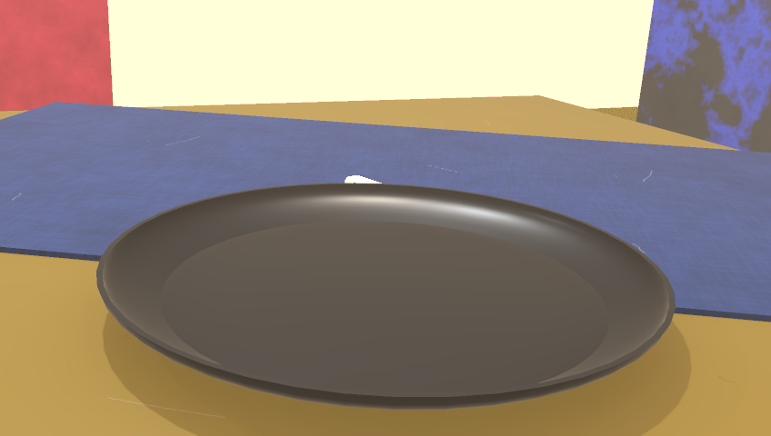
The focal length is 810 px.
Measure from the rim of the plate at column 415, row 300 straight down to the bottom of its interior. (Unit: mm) 15
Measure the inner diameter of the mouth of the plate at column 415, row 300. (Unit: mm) 225
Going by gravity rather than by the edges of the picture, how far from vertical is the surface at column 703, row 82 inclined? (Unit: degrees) 0
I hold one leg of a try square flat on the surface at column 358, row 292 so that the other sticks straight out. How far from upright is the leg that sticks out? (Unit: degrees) 0
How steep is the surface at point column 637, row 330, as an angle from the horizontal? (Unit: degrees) 28
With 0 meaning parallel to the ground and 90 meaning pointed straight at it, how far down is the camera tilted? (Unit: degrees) 18
